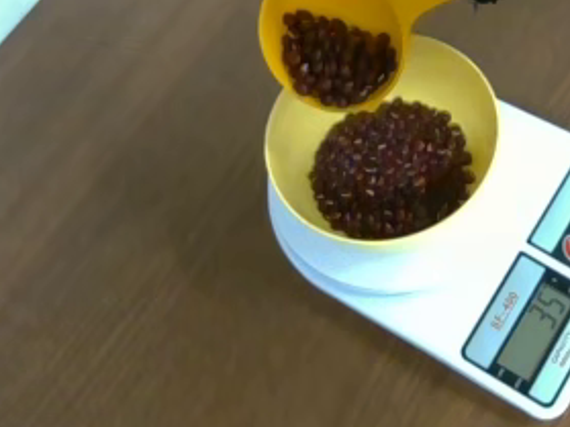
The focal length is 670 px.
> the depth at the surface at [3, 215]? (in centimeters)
49.3 cm
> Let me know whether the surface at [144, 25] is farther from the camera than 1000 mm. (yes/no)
no
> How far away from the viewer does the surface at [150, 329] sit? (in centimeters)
42.4 cm
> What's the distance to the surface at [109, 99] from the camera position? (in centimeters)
50.8 cm
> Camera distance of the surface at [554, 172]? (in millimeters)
361 mm
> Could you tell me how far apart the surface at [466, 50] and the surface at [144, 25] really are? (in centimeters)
23.9 cm
